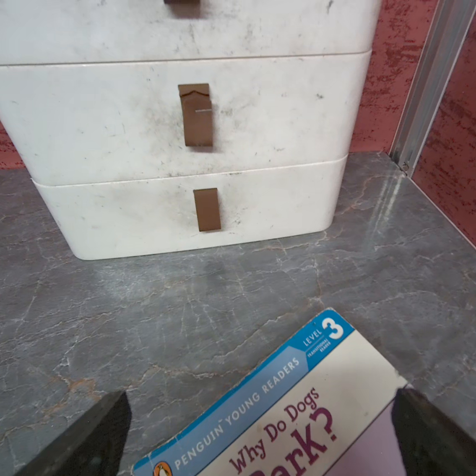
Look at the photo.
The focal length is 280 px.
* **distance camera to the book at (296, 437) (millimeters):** 158
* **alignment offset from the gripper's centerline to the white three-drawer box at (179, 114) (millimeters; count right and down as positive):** [-57, -77]
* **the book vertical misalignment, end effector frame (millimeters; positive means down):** +72
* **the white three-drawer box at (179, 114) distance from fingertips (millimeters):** 183
